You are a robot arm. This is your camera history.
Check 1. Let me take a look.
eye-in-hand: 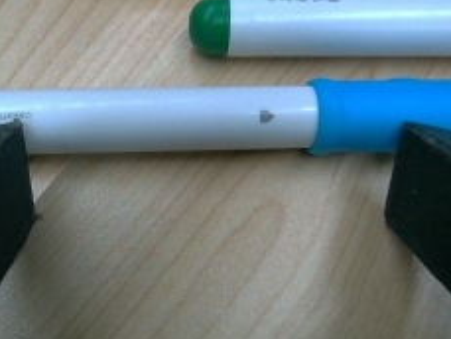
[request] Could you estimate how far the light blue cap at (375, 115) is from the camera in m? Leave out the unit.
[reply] 0.096
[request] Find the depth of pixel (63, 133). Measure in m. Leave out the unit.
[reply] 0.091
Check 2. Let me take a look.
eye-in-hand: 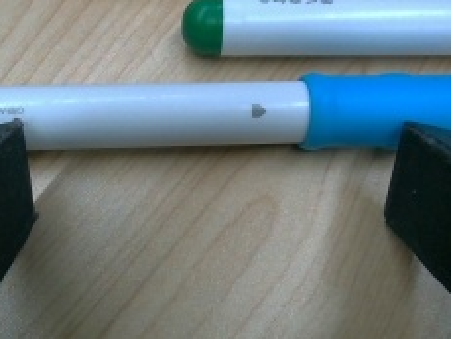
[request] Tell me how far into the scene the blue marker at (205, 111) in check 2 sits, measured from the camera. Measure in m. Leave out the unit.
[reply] 0.093
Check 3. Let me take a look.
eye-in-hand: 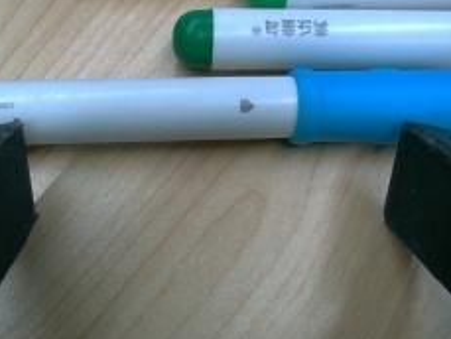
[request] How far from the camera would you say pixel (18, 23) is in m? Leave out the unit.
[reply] 0.115
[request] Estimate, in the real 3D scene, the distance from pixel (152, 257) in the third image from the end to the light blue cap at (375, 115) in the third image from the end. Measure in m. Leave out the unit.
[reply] 0.058
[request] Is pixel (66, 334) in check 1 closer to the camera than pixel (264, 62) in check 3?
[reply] yes
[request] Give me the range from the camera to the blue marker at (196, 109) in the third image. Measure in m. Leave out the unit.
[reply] 0.093
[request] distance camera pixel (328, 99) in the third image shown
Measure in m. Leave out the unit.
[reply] 0.096
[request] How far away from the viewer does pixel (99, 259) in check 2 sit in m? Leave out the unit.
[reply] 0.093
